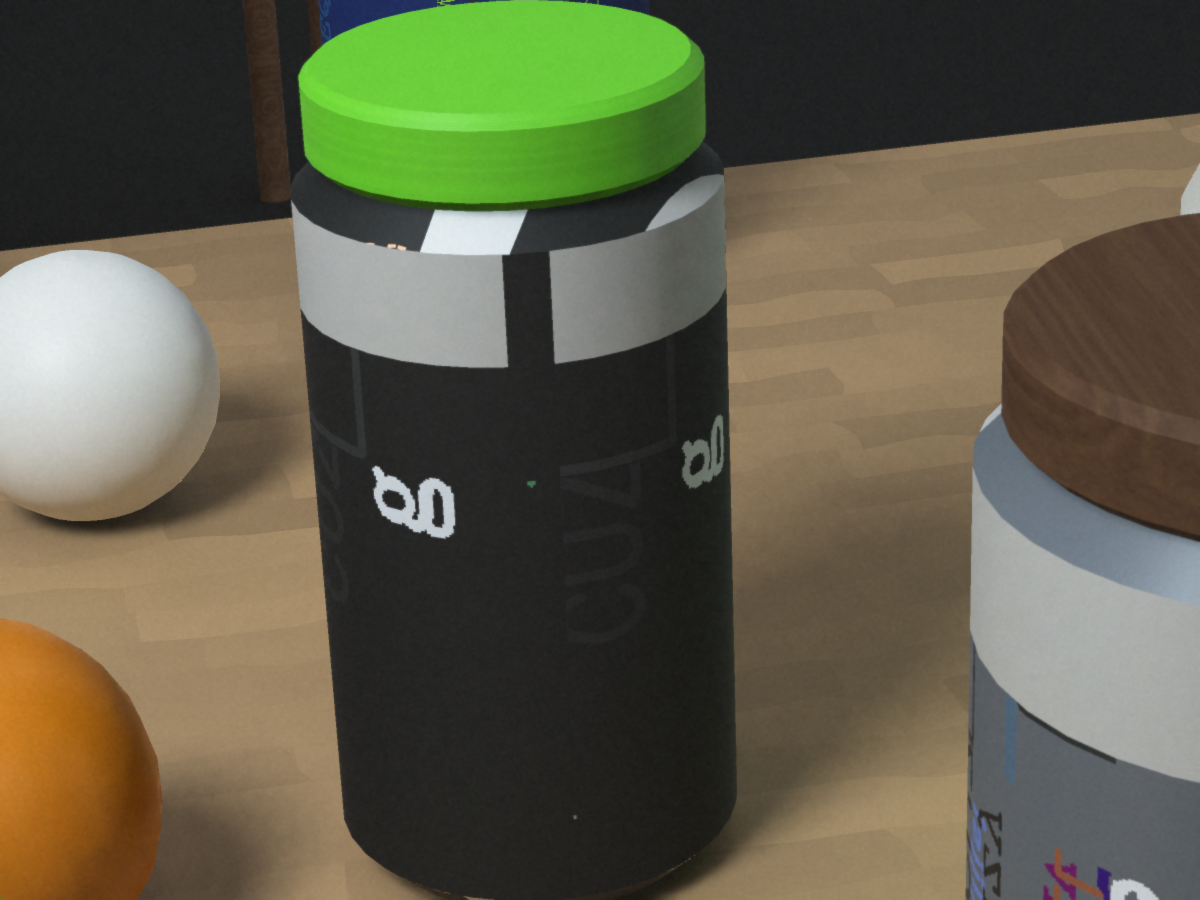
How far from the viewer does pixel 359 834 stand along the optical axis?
49.5 cm

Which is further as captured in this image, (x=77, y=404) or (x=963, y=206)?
(x=963, y=206)

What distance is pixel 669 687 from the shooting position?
47.3 centimetres

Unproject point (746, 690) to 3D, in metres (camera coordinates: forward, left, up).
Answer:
(0.552, -0.027, -0.045)

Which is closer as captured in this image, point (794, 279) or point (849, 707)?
point (849, 707)

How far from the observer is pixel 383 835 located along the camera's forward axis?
48.7 centimetres

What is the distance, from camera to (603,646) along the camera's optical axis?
1.518ft

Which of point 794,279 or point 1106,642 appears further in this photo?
point 794,279

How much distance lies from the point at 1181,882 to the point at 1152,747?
0.017 m

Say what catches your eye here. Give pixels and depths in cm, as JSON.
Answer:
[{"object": "jar", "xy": [521, 444], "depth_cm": 44.6}]

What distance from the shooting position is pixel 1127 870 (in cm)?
35.1

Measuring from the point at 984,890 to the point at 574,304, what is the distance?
0.111 metres

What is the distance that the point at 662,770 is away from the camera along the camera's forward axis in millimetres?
478

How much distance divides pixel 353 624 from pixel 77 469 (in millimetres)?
145

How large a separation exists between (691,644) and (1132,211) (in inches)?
13.35

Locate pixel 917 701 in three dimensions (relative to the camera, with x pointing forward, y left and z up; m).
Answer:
(0.546, -0.058, -0.046)

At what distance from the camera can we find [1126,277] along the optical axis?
0.369 meters

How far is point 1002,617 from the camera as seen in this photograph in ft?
1.177
